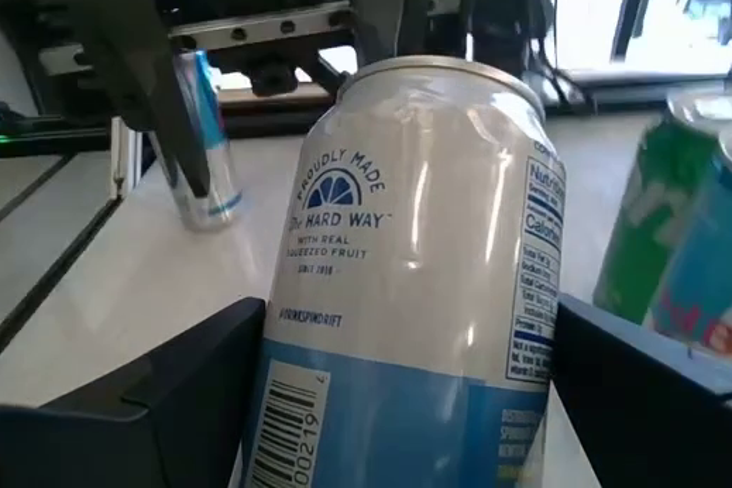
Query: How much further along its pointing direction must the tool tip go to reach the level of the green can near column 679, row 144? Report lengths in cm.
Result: Approximately 8.7 cm
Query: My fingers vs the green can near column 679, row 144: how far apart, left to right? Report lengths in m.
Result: 0.117 m right
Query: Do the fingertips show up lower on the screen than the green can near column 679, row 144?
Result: Yes
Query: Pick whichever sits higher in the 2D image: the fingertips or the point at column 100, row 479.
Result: The fingertips
